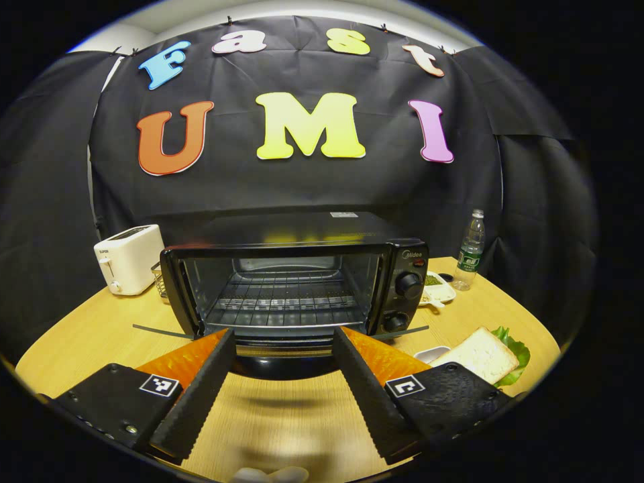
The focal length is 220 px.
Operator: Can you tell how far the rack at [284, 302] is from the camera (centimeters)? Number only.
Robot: 35
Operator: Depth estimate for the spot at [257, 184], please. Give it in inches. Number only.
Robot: 23
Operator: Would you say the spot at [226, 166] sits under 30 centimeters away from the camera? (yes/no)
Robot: No.
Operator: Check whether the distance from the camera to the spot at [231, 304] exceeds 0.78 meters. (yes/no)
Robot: No.
